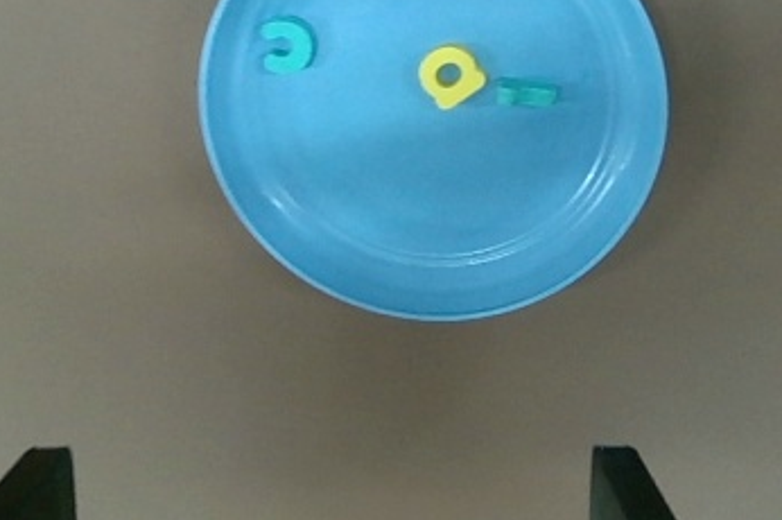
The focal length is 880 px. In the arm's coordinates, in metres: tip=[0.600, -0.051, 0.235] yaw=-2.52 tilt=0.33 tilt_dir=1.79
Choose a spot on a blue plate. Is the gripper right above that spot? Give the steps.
Blue plate: at (416, 209)
Where the gripper would land: (438, 74)
Offset right in the image: about -0.009 m
Offset up in the image: about -0.066 m
Image right, in the arm's axes = (cos(yaw), sin(yaw)) = (cos(-2.52), sin(-2.52)) = (-0.813, -0.582)
Image up, in the arm's axes = (-sin(yaw), cos(yaw)) = (0.582, -0.813)
Move = offset right * image right + offset up * image up = -0.009 * (-0.813, -0.582) + (-0.066) * (0.582, -0.813) = (-0.031, 0.059) m
New position = tip + move = (0.600, -0.051) + (-0.031, 0.059) = (0.569, 0.008) m
Distance to move = sqrt((-0.031)^2 + 0.059^2) = 0.067 m
Lined up (within 0.02 m)? 0.067 >= 0.02, so no
